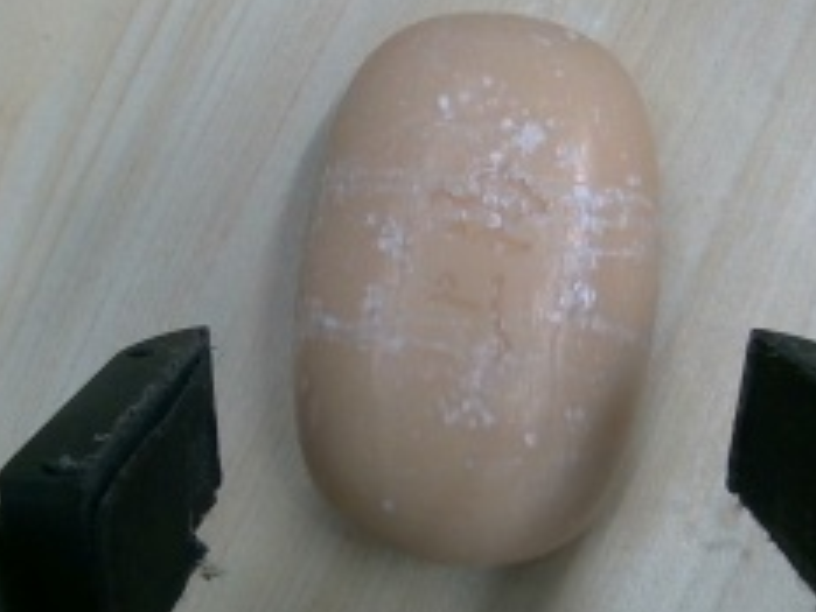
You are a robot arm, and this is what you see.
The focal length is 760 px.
Tell me the width of the oval tan soap bar in the real world.
About 5.6 cm

The oval tan soap bar length?
About 9.0 cm

